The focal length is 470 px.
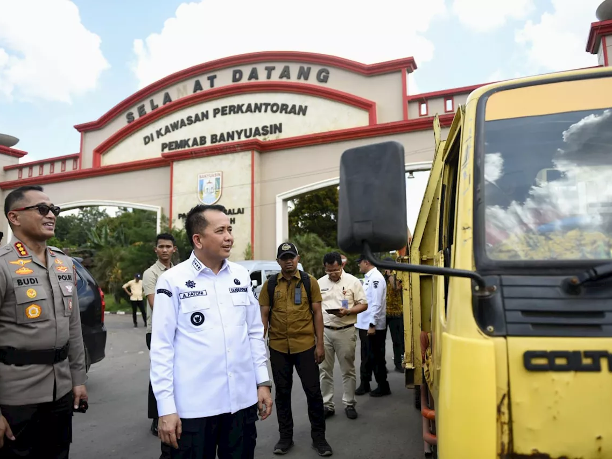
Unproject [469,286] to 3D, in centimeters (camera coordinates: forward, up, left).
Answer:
(170, -21, -60)

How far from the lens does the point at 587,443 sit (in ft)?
4.64

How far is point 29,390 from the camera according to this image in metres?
2.48

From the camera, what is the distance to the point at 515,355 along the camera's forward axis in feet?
5.02

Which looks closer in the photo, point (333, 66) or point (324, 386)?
point (324, 386)

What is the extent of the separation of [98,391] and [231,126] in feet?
42.4

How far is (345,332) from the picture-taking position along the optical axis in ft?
17.8

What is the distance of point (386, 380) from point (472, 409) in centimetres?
496

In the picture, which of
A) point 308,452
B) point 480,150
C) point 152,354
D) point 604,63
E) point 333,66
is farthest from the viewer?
point 333,66

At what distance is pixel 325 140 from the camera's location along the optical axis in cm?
1563

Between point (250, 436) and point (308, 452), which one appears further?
point (308, 452)

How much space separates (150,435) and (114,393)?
1.97 metres

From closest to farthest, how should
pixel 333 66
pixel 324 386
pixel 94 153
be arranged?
pixel 324 386
pixel 333 66
pixel 94 153

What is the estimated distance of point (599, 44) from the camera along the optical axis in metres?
11.4

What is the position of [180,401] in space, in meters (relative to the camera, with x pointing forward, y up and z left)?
(2.38, -0.87, 0.64)

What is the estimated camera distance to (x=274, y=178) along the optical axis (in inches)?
653

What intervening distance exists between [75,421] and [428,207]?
4475mm

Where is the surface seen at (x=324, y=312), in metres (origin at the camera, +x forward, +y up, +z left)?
(5.52, -0.99, -0.22)

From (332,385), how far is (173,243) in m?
2.37

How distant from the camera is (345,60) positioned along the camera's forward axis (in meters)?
15.8

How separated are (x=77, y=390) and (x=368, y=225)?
217 cm

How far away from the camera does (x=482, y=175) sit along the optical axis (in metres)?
1.92
